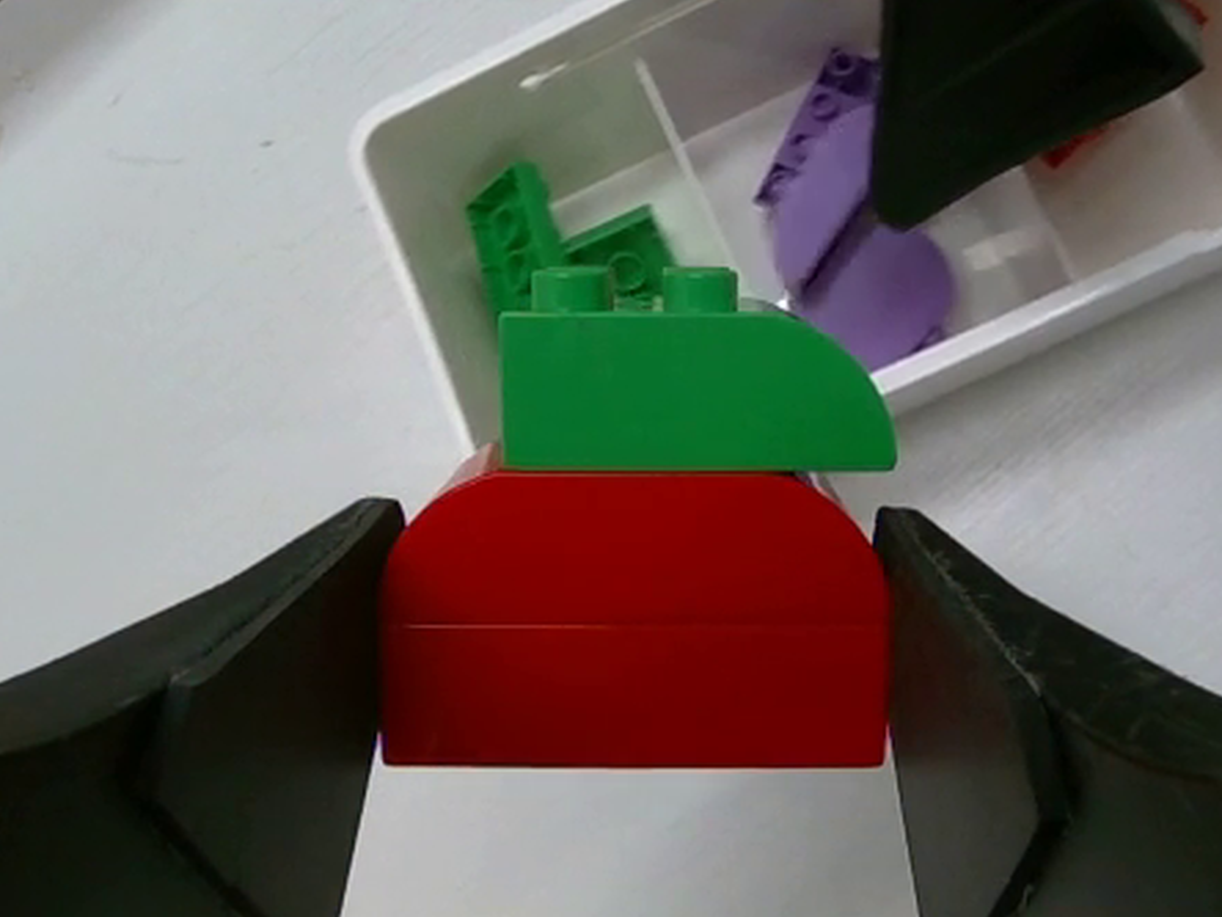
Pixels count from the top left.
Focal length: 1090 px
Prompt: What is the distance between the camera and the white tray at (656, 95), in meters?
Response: The camera is 0.335 m from the white tray at (656, 95).

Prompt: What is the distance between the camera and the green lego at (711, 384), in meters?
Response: The camera is 0.130 m from the green lego at (711, 384).

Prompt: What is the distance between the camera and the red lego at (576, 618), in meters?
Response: The camera is 0.132 m from the red lego at (576, 618).

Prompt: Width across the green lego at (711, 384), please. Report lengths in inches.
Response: 1.0 in

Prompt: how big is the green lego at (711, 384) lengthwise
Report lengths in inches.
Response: Probably 1.7 in.

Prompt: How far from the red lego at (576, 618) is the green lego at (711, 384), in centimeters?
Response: Somewhere around 3.3 cm.

